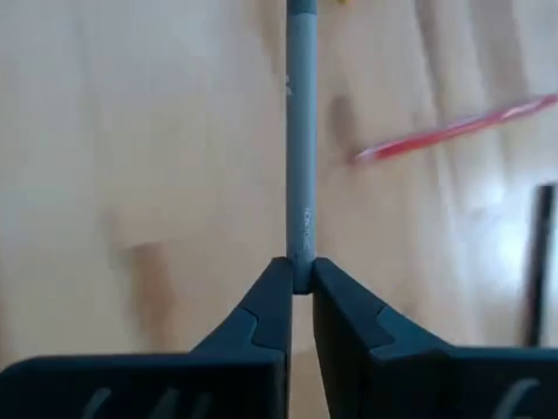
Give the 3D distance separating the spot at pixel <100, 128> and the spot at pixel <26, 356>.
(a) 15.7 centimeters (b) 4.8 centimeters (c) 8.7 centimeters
c
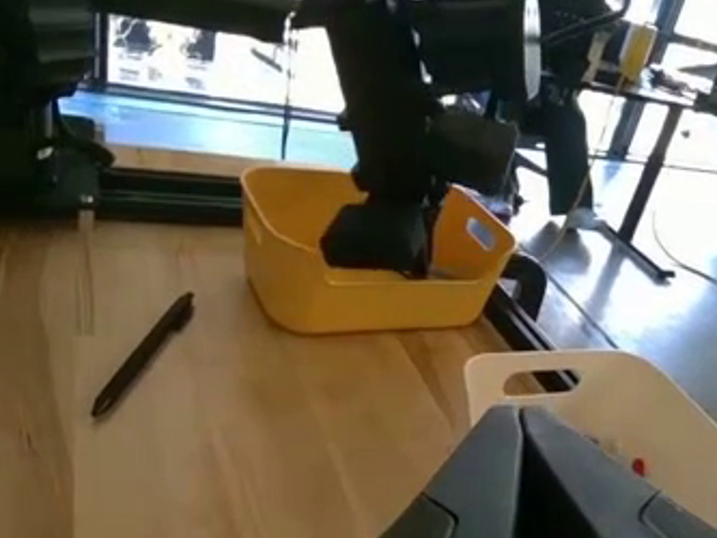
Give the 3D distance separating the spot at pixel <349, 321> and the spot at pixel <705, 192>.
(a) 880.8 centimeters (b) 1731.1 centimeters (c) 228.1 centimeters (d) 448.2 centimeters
d
